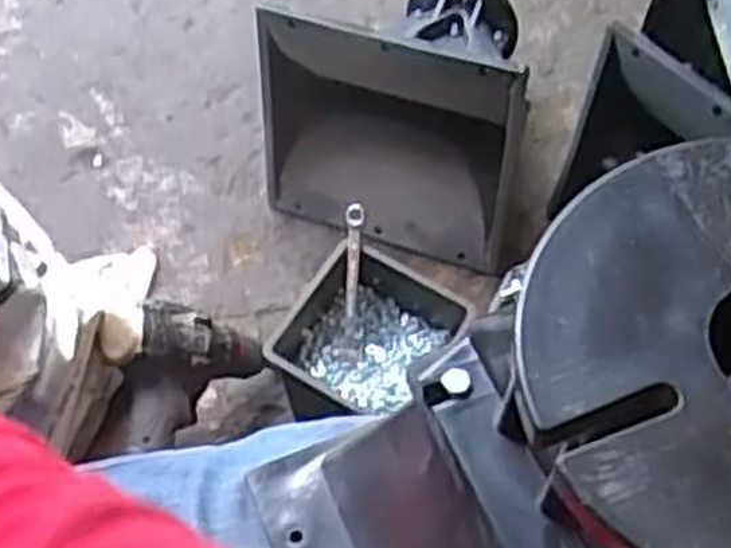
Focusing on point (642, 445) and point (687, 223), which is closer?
point (642, 445)

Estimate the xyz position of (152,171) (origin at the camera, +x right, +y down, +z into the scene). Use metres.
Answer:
(-0.220, -0.106, 1.090)

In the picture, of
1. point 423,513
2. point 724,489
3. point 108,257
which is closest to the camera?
point 724,489

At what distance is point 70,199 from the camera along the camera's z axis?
1.073 metres

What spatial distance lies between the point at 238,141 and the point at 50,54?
10.23 inches

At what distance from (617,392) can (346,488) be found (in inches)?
8.99

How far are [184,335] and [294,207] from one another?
26.7 centimetres

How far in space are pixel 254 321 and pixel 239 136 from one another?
22.8 centimetres

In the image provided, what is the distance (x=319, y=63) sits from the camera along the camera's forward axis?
37.08 inches

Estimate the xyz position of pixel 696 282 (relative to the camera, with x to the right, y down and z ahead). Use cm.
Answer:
(7.5, 0.2, 24.1)

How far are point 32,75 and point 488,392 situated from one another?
3.000 ft

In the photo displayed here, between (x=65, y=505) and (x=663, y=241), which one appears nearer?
(x=663, y=241)

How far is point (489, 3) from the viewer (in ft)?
3.508

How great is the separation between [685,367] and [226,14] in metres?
1.054

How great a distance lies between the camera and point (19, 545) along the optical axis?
0.311 meters

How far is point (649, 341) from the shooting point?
9.19 inches

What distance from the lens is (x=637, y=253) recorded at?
249 millimetres

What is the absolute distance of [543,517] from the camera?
1.190ft

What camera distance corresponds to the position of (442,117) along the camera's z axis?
954 millimetres

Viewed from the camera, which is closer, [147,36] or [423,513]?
[423,513]

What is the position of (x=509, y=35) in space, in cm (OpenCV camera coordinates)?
(14.9, -24.6, 109.2)

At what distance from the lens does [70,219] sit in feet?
3.469

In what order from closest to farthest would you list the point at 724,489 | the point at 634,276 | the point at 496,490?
the point at 724,489
the point at 634,276
the point at 496,490
